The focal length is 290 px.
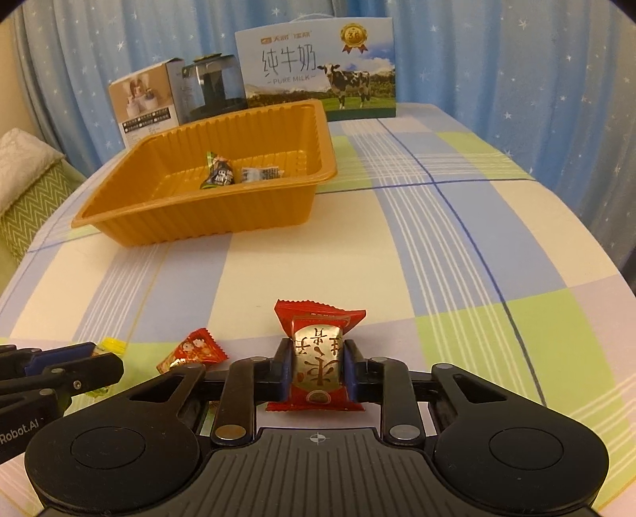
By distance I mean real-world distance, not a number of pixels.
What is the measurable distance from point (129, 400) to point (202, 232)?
237mm

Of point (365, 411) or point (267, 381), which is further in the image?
point (365, 411)

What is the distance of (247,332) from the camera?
201 mm

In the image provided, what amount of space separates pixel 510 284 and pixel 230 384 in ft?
0.716

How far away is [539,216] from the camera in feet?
0.839

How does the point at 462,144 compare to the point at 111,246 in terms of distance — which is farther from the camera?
the point at 462,144

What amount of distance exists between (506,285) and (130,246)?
374 millimetres

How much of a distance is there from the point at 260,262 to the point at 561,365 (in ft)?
0.822

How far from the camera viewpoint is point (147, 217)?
0.788 ft

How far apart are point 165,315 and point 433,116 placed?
56.7cm

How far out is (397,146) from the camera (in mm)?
387

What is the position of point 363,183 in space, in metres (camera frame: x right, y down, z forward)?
(0.052, -0.102, 0.321)

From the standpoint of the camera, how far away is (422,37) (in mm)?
502

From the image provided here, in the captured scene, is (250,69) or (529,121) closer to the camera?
(250,69)

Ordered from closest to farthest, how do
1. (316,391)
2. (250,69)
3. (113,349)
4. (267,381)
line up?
(267,381) < (316,391) < (113,349) < (250,69)

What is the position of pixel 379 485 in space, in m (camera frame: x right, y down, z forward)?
(0.011, 0.037, 0.042)

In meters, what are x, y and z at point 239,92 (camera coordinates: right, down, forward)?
(-0.142, -0.338, 0.465)

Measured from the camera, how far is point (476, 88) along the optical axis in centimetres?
54.4

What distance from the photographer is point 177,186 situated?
1.193 feet

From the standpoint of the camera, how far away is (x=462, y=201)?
0.283m

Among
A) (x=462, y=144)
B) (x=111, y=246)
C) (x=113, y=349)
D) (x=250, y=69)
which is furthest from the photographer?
(x=250, y=69)

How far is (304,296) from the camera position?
0.219 m

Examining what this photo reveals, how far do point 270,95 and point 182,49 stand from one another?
1.638 ft
